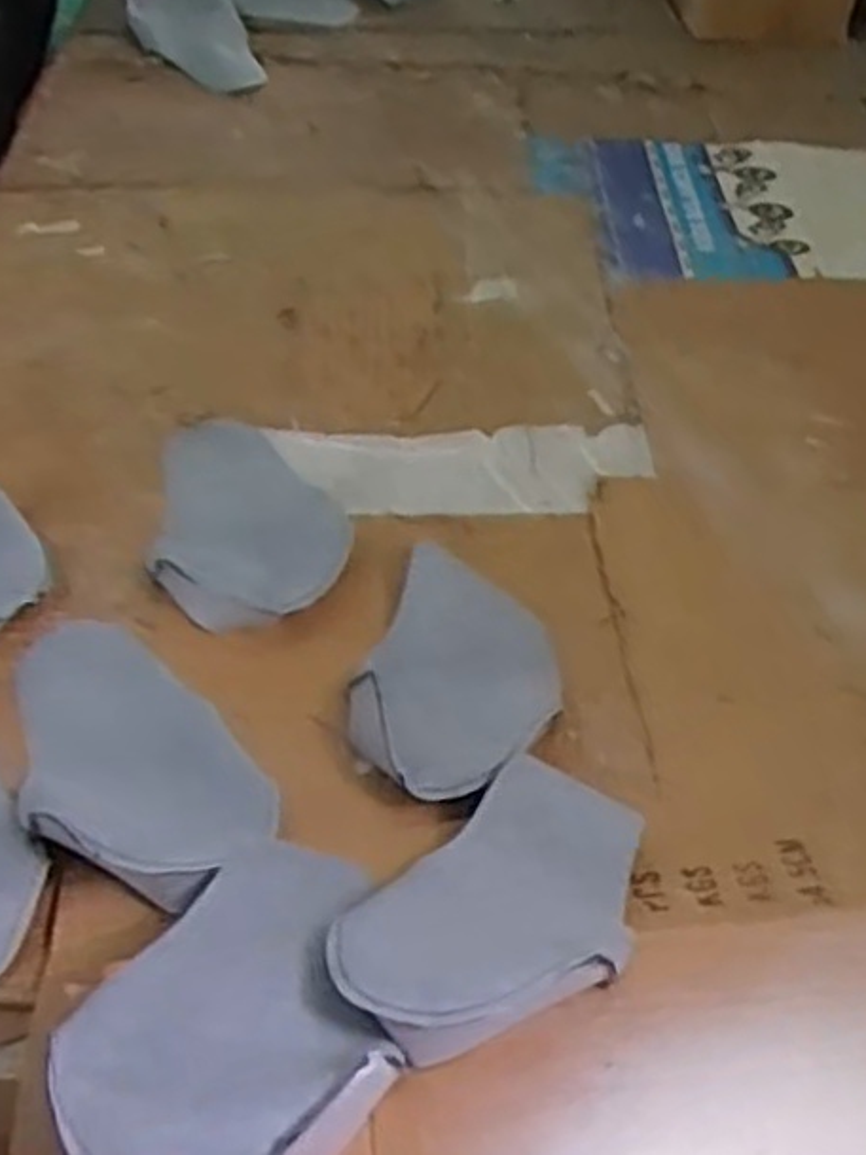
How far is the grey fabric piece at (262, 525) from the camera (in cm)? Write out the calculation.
Endpoints: (233, 421), (233, 629)
Real span ~ 17.8 cm
Apparent span = 629 - 421 = 208 px
Focal length ~ 1250 px
Depth = focal length * real span / apparent span = 1250 * 17.8 / 208 = 107.0 cm
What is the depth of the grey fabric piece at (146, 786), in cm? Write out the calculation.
Endpoints: (40, 635), (271, 839)
Real span ~ 21.4 cm
Apparent span = sqrt((271 - 40)**2 + (839 - 635)**2) = 308 px
Depth = focal length * real span / apparent span = 1250 * 21.4 / 308 = 86.9 cm
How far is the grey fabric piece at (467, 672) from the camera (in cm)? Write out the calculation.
Endpoints: (508, 593), (380, 772)
Real span ~ 16.2 cm
Apparent span = sqrt((508 - 380)**2 + (772 - 593)**2) = 220 px
Depth = focal length * real span / apparent span = 1250 * 16.2 / 220 = 92.0 cm
